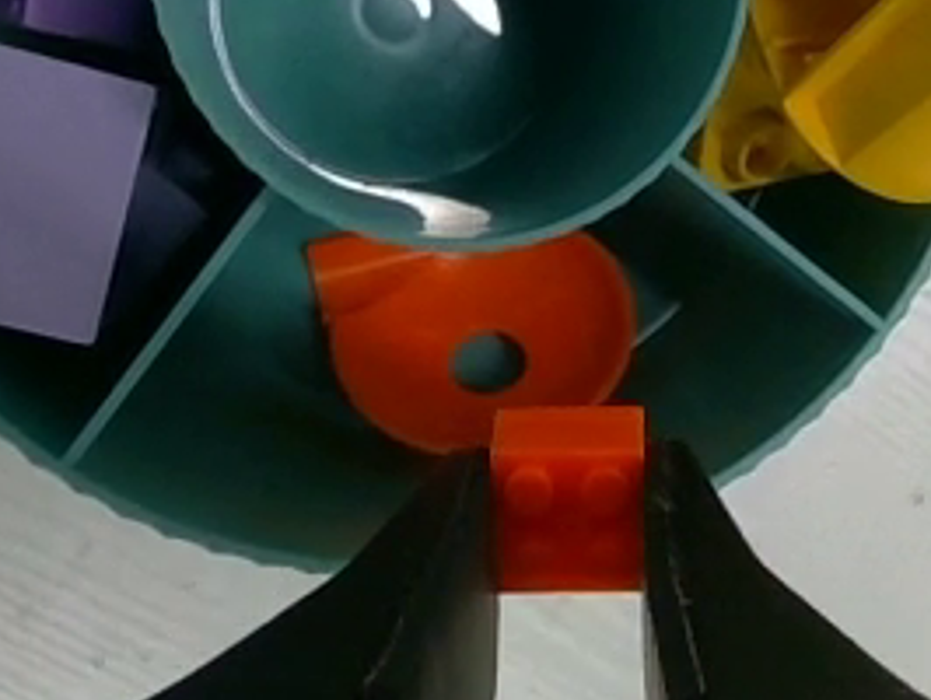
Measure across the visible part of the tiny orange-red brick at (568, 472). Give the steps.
Physical size ~ 1.9 cm
Edge pixels: (568, 407), (568, 593)
Apparent size = 593 - 407 = 186 px
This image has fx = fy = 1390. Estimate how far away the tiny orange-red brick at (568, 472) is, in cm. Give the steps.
Depth = focal length * physical size / apparent size = 1390 * 1.9 / 186 = 14.2 cm
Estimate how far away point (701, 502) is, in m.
0.122
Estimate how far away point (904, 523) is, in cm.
29.4
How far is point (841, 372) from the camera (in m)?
0.181
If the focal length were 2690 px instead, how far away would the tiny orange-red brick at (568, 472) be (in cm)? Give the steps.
Depth = focal length * physical size / apparent size = 2690 * 1.9 / 186 = 27.5 cm
